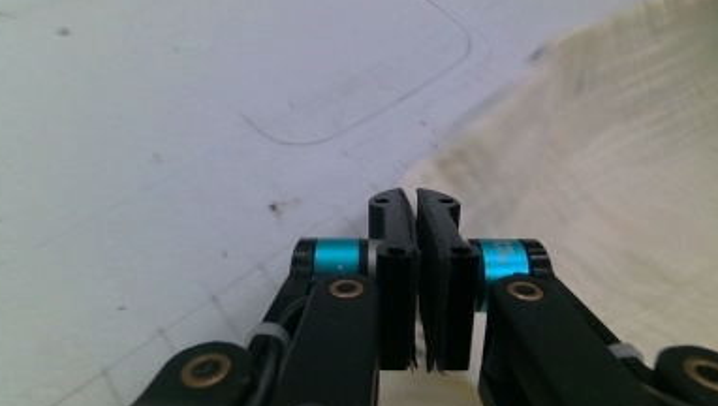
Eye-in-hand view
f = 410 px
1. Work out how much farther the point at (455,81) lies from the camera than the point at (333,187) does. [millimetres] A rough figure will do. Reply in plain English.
42 millimeters.
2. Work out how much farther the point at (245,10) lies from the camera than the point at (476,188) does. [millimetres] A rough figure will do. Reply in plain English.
52 millimeters.
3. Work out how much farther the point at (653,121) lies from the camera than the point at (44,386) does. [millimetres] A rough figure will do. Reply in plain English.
83 millimeters.
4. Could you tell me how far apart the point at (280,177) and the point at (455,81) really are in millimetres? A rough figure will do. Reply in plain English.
111 millimeters
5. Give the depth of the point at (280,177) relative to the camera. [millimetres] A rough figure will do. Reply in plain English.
Around 180 millimeters.
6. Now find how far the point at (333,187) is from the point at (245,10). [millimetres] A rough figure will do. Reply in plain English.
I'd say 131 millimeters.
